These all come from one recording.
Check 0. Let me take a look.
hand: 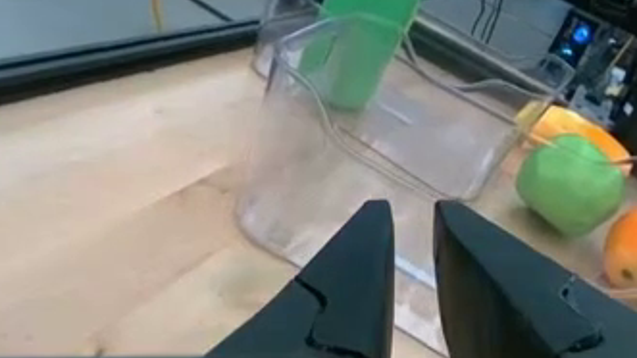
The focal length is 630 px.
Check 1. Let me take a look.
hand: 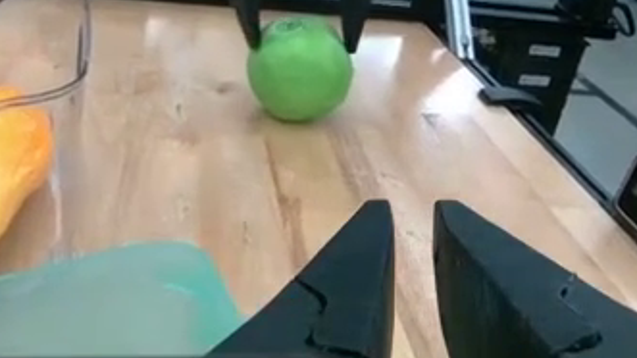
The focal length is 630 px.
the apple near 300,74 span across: 79 millimeters
